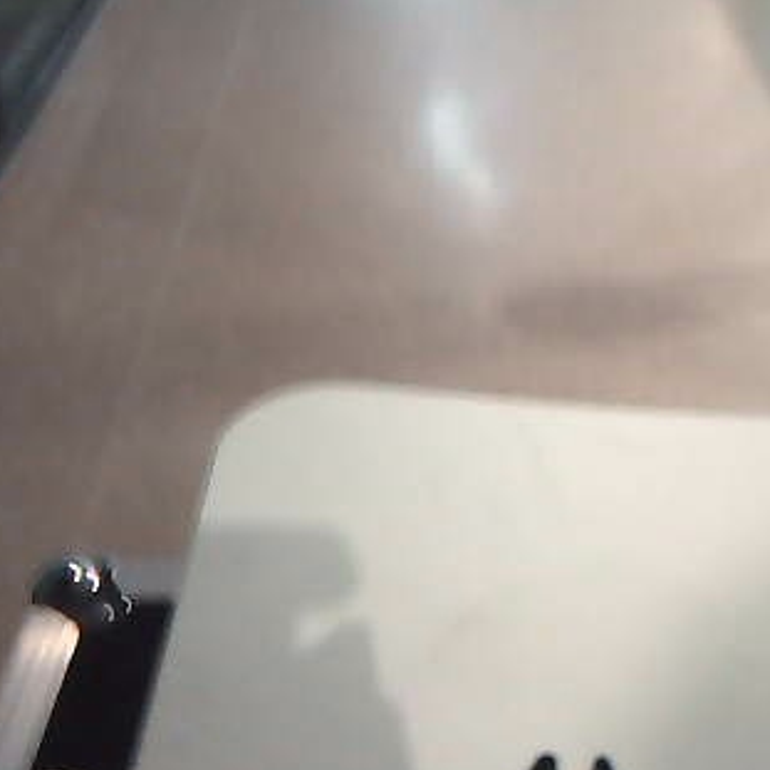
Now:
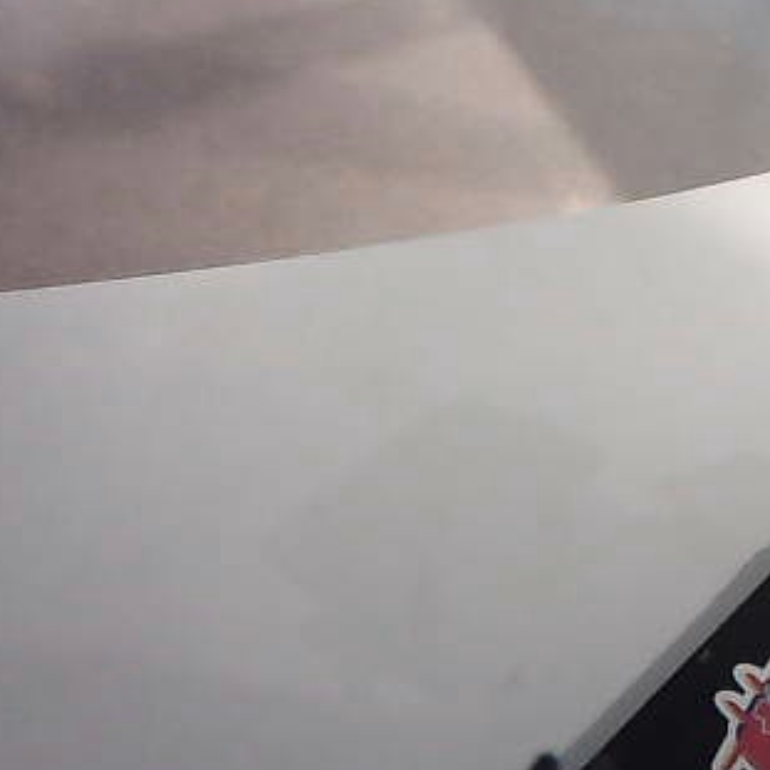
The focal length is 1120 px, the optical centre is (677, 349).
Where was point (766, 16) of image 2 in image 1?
out of view
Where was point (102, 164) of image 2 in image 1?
[571, 371]
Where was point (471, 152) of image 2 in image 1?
out of view
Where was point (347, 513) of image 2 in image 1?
out of view
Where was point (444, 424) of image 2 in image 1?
out of view
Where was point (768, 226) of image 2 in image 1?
out of view
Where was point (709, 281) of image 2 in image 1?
out of view
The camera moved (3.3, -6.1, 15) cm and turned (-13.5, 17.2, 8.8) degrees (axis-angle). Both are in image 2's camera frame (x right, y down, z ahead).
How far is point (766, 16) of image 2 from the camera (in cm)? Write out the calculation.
Same point in image 1: out of view, so can't triangulate
Estimated depth ≈ 193.5 cm
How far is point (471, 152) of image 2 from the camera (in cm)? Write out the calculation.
Same point in image 1: out of view, so can't triangulate
Estimated depth ≈ 152.8 cm
